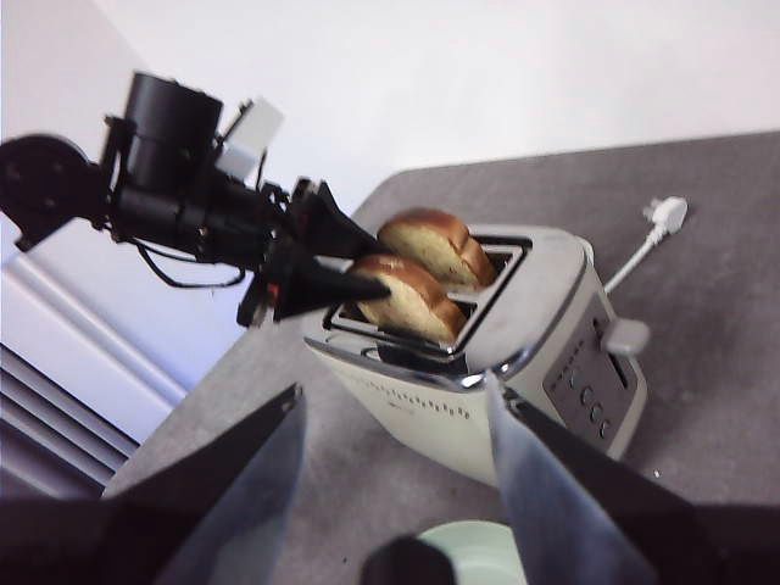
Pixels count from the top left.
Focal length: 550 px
Question: To come in line with the gripper, should the pale mint-green plate at pixel (480, 549) be moved right or left in this photo?
Answer: Left

Question: Considering only straight-line distance, is the bread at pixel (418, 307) within 0.16 m of the gripper's fingertips?
Answer: No

Question: What vertical direction in the picture is the pale mint-green plate at pixel (480, 549) from the bread, up or down?
Answer: Down

